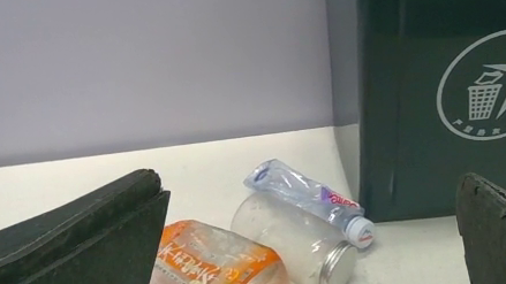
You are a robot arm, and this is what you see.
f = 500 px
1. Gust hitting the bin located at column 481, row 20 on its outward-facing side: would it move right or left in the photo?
left
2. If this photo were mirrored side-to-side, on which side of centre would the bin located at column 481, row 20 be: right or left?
left
